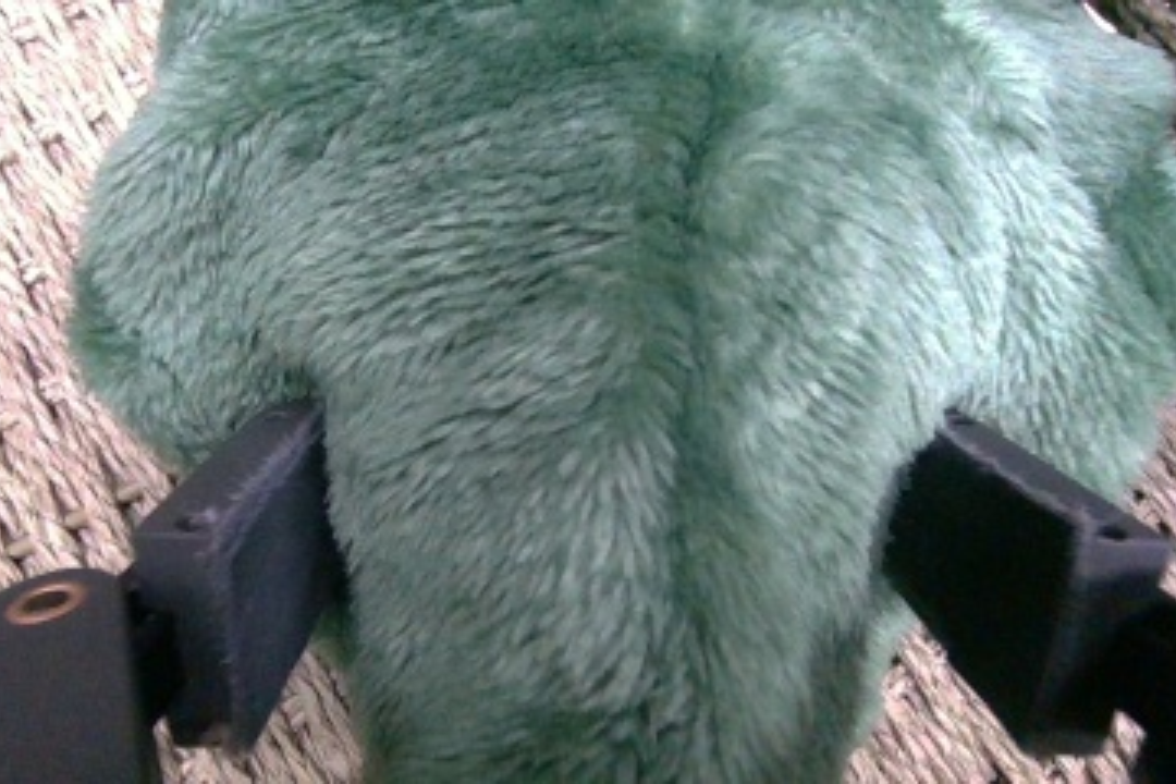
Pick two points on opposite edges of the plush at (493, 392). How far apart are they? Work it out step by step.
Real span ~ 13.5 cm
Endpoints: (99, 392), (1174, 392)
Span in pixels = 1174 - 99 = 1075 px
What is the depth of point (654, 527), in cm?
7.2
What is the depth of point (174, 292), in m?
0.085
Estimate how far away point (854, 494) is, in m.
0.076
